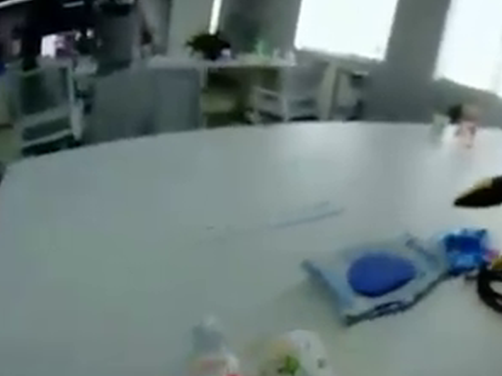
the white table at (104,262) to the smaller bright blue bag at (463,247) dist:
58.9 cm.
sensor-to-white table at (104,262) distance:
50.9 cm.
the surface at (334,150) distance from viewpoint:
101.2 cm.
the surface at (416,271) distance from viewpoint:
48.1 cm.
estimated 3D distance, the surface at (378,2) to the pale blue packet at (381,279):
349.7 cm.
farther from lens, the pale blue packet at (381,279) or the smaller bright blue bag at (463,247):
The smaller bright blue bag.
